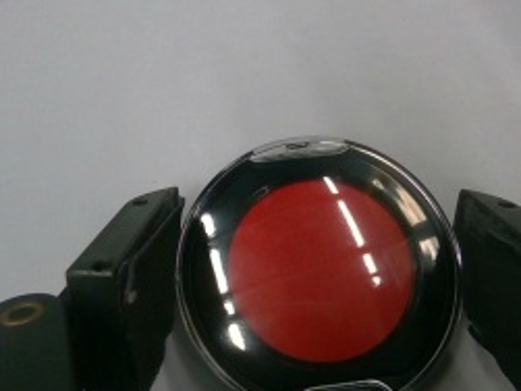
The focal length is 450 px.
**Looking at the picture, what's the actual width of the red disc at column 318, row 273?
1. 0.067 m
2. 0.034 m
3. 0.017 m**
2. 0.034 m

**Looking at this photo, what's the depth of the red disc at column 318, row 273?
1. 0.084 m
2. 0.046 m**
1. 0.084 m

